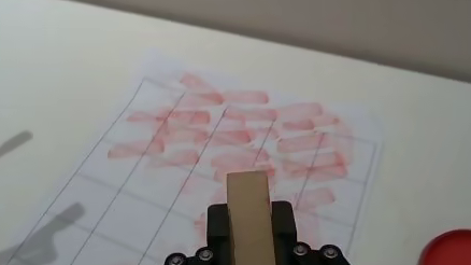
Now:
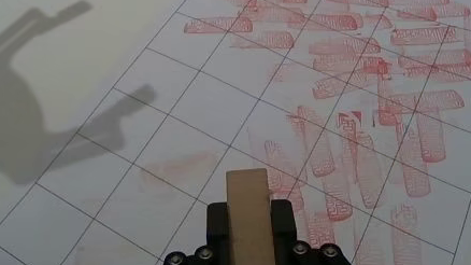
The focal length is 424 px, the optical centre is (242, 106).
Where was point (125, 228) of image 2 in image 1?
out of view
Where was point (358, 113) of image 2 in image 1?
hidden
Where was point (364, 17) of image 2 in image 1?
[256, 131]
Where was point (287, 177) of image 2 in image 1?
out of view
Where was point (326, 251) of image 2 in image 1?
on the gripper
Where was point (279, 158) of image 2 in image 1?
hidden
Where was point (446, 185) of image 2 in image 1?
out of view
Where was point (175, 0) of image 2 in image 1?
[101, 128]
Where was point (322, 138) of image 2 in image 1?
hidden
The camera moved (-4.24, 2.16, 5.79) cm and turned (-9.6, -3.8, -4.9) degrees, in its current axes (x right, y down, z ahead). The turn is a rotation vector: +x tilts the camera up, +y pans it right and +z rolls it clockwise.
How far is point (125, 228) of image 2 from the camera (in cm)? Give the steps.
In image 1: out of view, so can't triangulate
Depth ≈ 20.0 cm
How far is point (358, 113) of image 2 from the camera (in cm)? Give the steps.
In image 1: hidden, so can't triangulate
Depth ≈ 22.6 cm
